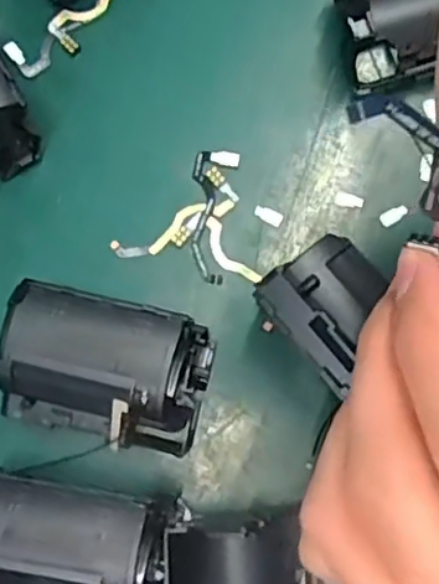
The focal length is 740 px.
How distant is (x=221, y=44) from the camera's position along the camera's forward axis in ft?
1.00

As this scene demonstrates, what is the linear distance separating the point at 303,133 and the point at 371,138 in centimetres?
2.8

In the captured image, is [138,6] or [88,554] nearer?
[88,554]

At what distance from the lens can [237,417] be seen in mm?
284

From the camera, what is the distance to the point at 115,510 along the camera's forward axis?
0.25m

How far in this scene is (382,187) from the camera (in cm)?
29.2

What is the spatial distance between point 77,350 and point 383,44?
6.91 inches

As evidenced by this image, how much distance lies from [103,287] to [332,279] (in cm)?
9.5

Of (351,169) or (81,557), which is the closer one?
(81,557)

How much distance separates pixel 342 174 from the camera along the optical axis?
0.964ft

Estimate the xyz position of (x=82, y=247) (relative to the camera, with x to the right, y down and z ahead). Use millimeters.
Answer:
(-55, -18, 295)

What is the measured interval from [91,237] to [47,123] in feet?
0.17

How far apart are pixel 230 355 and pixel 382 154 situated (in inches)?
3.98

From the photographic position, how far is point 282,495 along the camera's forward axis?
0.28 meters

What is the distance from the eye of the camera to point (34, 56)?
306 millimetres

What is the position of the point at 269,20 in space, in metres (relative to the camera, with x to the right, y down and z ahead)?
(0.021, -0.116, 0.307)

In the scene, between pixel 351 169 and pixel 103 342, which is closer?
pixel 103 342

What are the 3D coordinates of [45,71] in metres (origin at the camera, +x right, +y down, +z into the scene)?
(-0.074, -0.093, 0.306)

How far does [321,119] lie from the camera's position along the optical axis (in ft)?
0.97

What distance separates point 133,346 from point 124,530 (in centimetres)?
5.9

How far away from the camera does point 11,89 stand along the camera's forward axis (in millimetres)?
268
